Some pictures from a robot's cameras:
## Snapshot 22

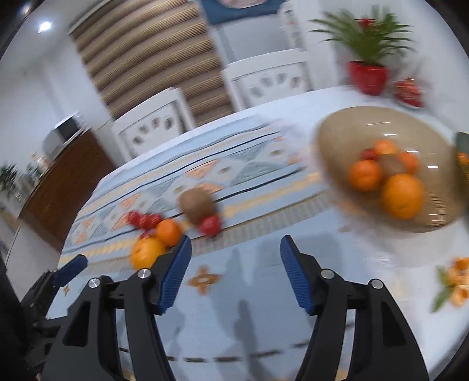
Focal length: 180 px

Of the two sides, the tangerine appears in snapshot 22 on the right.
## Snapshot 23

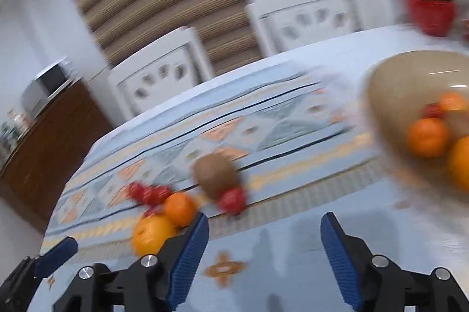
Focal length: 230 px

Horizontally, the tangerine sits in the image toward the right.
